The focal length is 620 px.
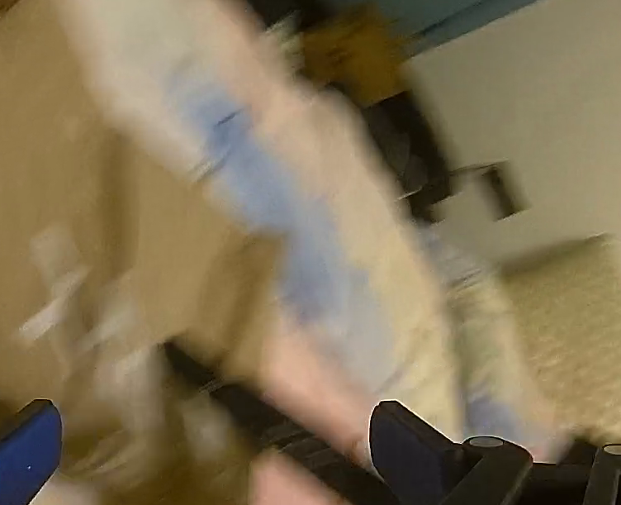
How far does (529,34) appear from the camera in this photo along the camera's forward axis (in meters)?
2.105

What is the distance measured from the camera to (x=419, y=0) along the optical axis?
1.996 metres

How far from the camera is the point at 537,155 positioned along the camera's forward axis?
1997 millimetres

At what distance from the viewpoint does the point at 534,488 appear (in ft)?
0.292

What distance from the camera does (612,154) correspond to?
1895 millimetres

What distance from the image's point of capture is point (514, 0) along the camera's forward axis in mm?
2089

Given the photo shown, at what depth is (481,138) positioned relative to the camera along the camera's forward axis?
2086 millimetres

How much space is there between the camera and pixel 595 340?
1.639m

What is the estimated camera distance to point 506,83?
2.093 m
